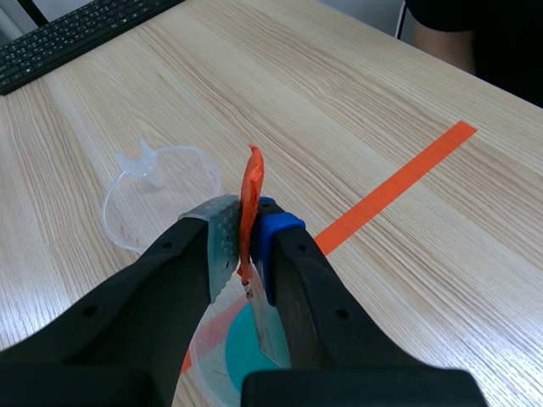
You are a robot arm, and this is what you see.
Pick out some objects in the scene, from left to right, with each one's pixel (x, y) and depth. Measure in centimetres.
black keyboard: [26, 58]; 53.5 cm
orange tape strip: [215, 331]; 27.6 cm
teal round object: [243, 355]; 23.9 cm
orange tape strip: [344, 226]; 30.5 cm

